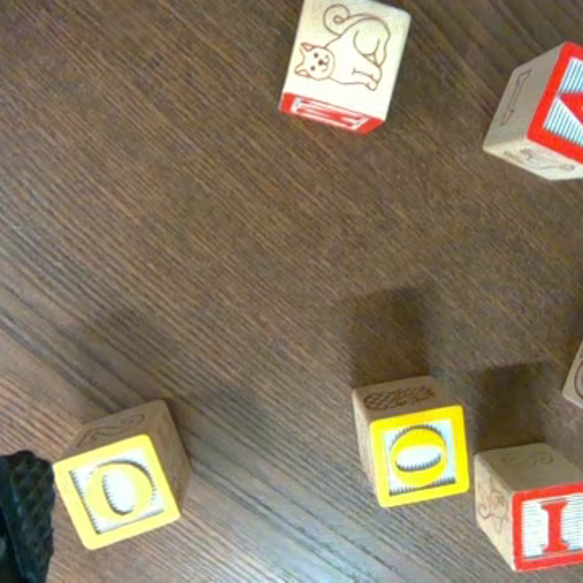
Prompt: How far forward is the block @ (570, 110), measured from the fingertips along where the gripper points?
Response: 9.6 cm

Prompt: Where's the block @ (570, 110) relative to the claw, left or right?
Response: right

